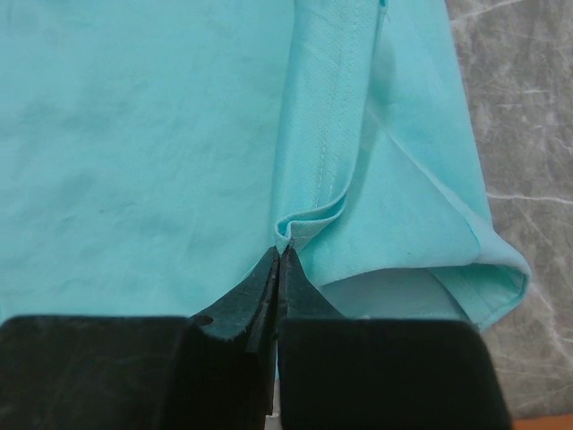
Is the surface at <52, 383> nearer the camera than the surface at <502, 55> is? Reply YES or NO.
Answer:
YES
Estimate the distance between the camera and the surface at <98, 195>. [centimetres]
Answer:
23.1
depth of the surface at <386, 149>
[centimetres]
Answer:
21.1
